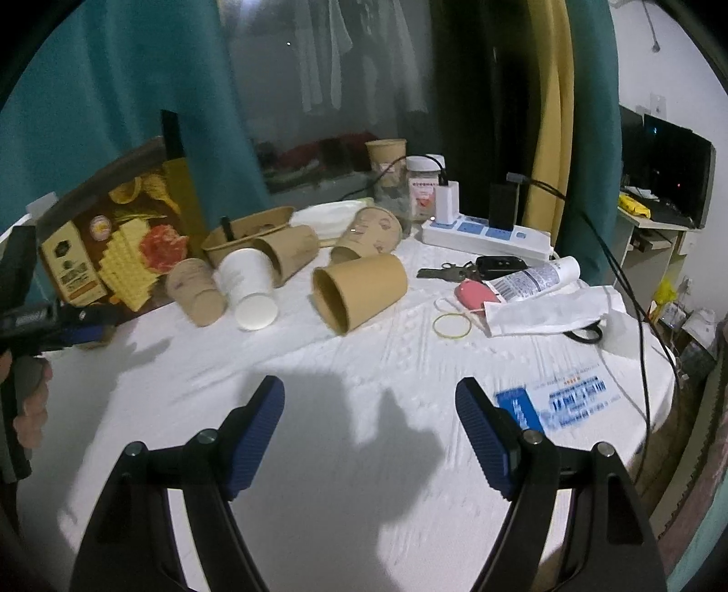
Depth estimate for the spot at <436, 222>, please. approximately 40.5 centimetres
What distance separates the spot at <335, 170> from the camera? approximately 90.8 centimetres
Estimate the real-world distance between the spot at <436, 222> and the spot at <322, 242>. approximately 17.7 centimetres
